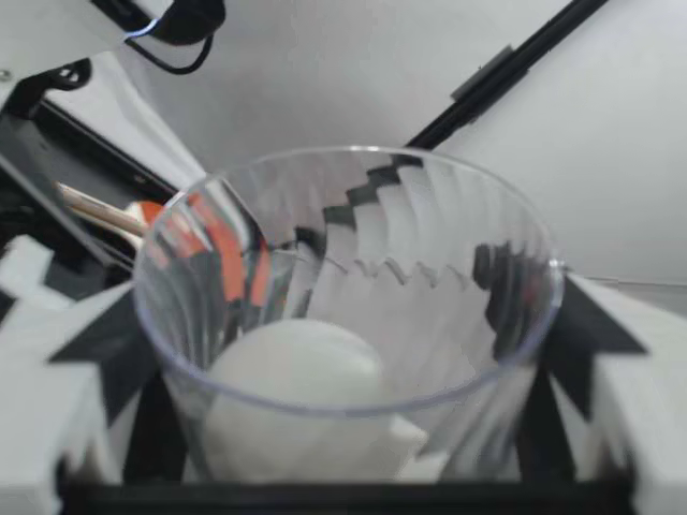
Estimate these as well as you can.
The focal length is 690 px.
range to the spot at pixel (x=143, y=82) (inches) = 35.7
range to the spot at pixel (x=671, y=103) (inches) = 28.4
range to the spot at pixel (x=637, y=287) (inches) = 31.3
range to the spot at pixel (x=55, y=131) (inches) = 28.7
